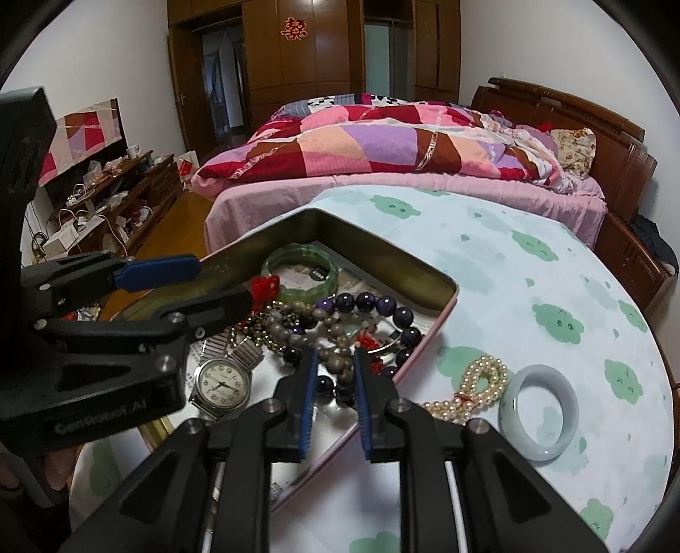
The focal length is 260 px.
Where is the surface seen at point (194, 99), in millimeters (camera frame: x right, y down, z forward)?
(-1801, -2491, 2365)

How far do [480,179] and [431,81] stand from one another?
2.67m

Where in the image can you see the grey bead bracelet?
[336, 345]

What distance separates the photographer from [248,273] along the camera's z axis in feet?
0.70

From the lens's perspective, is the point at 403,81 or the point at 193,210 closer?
the point at 193,210

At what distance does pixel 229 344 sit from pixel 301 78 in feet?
10.62

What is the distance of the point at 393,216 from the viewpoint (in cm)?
29.1

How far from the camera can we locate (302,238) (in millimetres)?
239

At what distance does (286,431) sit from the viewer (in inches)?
2.77

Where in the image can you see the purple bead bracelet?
[383, 311]

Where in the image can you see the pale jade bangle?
(540, 411)

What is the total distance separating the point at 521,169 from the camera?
2.633 ft

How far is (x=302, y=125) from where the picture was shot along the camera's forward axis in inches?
36.63

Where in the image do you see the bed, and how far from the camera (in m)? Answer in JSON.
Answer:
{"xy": [395, 145], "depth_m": 0.745}

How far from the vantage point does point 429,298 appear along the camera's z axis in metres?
0.19

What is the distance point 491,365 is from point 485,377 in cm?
1.0

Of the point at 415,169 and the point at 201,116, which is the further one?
the point at 201,116

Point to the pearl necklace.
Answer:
(476, 385)

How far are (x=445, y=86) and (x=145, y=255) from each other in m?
3.63

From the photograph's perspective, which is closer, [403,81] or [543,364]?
[543,364]

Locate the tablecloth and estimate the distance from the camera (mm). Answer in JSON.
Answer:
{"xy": [531, 264], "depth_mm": 229}

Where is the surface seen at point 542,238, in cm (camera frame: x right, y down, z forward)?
(28.2, -7.0, 25.8)

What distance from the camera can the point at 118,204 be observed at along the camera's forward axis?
1124 mm
